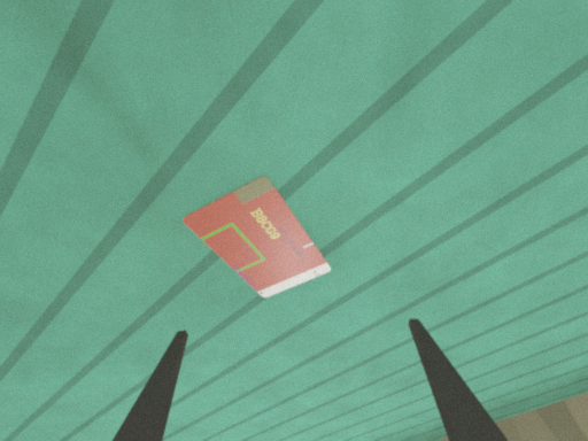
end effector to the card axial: 2.2 inches
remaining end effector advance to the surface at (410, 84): 2.5 inches
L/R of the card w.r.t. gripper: left
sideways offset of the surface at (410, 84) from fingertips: right by 2.0 inches
